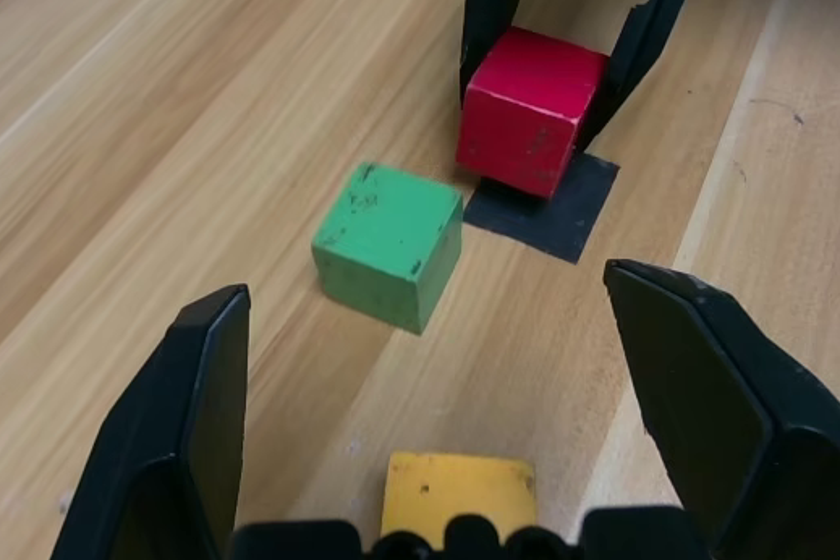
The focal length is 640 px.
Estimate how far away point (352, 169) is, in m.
0.282
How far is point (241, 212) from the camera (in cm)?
27.4
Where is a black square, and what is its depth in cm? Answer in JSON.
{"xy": [554, 225], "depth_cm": 25.4}
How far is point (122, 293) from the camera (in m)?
0.259
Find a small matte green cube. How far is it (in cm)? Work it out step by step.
Location: (389, 240)
Opposite edges: (359, 309), (416, 177)
Apparent size = √((416 − 359)² + (309 − 177)²) = 144 px
Actual size ≈ 5.2 cm
Distance = focal length × actual size ÷ apparent size = 640 × 5.2 ÷ 144 = 23.1 cm
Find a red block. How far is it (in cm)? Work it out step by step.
Location: (533, 88)
Opposite edges: (497, 179), (551, 37)
Apparent size = √((551 − 497)² + (179 − 37)²) = 152 px
Actual size ≈ 5.4 cm
Distance = focal length × actual size ÷ apparent size = 640 × 5.4 ÷ 152 = 22.7 cm
